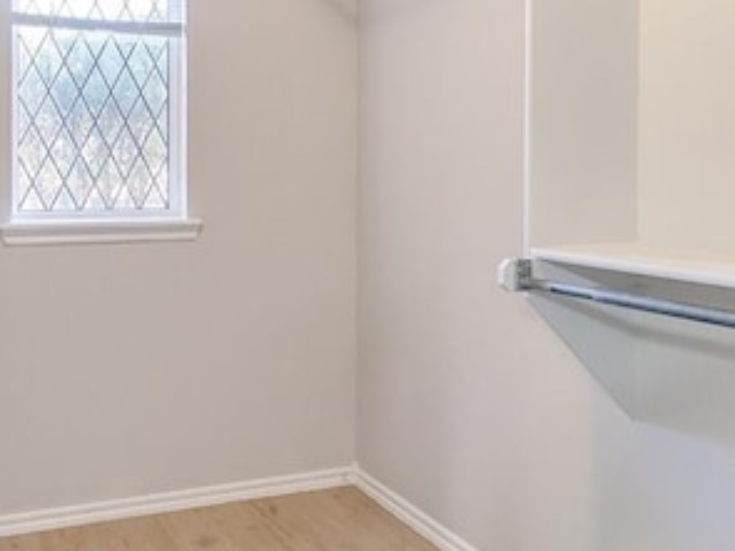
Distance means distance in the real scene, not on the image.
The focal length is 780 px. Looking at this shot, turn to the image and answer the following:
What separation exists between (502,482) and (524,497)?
0.10m

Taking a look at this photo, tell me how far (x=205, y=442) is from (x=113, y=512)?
15.6 inches

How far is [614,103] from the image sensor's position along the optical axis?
72.7 inches

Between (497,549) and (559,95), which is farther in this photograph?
(497,549)

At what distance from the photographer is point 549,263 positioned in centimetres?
181

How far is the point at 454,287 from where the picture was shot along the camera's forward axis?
8.45 ft

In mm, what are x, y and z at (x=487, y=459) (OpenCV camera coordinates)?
(338, 540, 2503)

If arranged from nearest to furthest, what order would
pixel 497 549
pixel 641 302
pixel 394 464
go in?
pixel 641 302, pixel 497 549, pixel 394 464

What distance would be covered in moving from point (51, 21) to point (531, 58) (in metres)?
1.66

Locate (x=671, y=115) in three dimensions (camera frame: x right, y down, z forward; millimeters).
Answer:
(653, -358, 1817)

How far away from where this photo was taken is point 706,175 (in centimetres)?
176

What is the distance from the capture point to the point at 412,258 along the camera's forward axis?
2.77 m

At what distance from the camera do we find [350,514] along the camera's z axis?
2.90m

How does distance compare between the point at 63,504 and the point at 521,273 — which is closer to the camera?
the point at 521,273

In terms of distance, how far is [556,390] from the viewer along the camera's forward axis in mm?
2222

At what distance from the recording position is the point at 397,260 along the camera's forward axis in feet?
9.35

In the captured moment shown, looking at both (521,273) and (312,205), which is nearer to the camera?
(521,273)

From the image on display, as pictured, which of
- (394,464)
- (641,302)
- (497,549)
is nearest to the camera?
(641,302)

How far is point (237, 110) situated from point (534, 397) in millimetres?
1395

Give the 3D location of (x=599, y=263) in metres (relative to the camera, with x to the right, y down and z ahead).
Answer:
(0.44, -0.03, 1.63)

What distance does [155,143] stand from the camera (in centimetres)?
275

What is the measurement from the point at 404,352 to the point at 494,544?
0.68 meters

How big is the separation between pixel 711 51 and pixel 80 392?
6.98 ft
